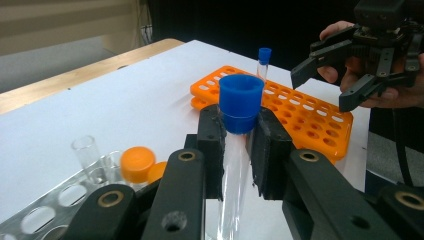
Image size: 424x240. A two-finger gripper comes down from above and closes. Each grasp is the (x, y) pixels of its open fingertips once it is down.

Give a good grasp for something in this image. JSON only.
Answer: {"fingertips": [[67, 178], [116, 159]]}

